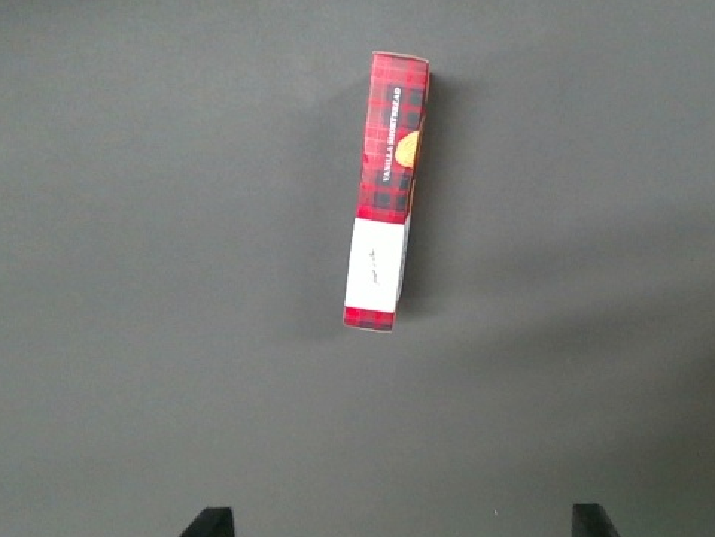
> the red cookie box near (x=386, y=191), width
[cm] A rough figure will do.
Somewhere near 4 centimetres.
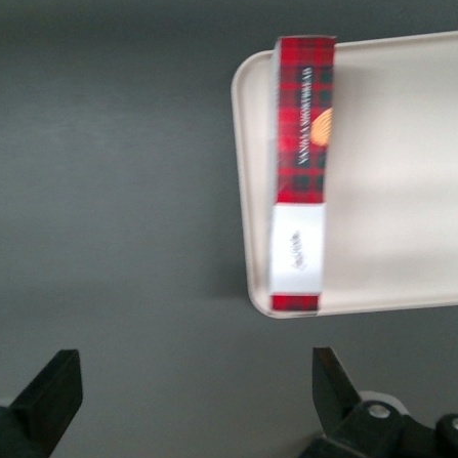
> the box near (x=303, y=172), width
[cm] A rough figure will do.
Somewhere near 4 centimetres.
